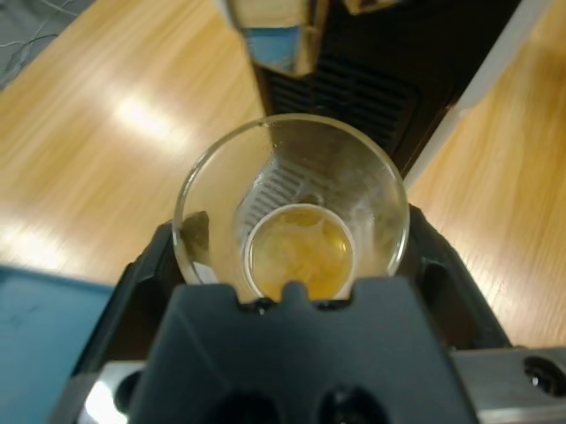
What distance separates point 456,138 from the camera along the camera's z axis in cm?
21.3

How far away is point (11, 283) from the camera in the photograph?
20.0cm

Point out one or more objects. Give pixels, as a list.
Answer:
- coffee (299, 254)
- clear glass (292, 208)

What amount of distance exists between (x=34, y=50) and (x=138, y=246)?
7.031ft

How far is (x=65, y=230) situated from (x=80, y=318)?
0.244 ft

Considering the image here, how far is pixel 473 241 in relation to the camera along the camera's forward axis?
0.19m

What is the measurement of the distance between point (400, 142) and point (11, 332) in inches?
11.52

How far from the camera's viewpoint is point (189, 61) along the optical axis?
0.856ft

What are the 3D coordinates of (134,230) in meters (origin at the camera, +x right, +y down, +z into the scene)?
(-0.123, 0.002, 0.209)

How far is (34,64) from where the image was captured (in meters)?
0.28

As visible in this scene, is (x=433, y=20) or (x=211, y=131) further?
(x=211, y=131)

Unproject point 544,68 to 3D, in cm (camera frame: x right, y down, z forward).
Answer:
(23.1, -14.5, 22.7)

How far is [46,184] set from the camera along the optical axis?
0.23m

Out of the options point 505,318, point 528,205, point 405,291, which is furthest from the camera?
point 528,205

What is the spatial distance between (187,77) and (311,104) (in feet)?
0.64

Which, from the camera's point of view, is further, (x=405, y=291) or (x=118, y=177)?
(x=118, y=177)

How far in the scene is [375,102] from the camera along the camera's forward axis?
0.337 feet

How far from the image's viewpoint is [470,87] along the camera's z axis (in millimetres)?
80
